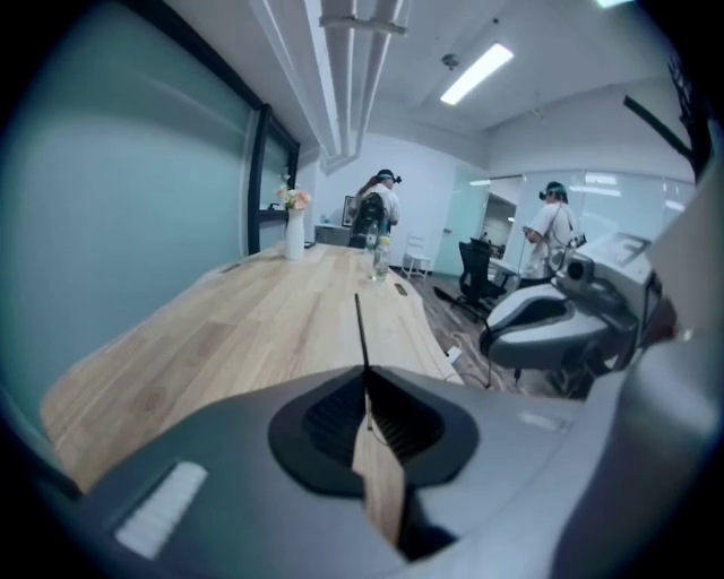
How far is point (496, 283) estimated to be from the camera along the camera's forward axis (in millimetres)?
2116

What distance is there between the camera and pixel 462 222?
3324 millimetres

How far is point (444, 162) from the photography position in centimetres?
285.2

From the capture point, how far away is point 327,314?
0.372 m

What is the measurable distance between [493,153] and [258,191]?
4.428 metres

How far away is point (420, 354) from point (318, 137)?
2.267 metres

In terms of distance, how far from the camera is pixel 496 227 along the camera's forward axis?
3.188m

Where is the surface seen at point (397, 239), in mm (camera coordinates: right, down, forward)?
(614, -902, 3304)

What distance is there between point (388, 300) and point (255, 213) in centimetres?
123.7

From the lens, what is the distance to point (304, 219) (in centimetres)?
206.9

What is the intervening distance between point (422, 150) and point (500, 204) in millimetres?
2064

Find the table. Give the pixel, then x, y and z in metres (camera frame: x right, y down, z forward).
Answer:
(225, 338), at (-0.240, 0.093, 0.237)

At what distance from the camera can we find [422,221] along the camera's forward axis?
3235 mm

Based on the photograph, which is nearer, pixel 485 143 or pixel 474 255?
pixel 474 255

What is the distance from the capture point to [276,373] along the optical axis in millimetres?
206

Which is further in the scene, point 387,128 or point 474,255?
point 387,128

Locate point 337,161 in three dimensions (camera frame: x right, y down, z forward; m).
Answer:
(-0.521, -2.222, 2.670)

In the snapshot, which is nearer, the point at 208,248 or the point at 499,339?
the point at 499,339
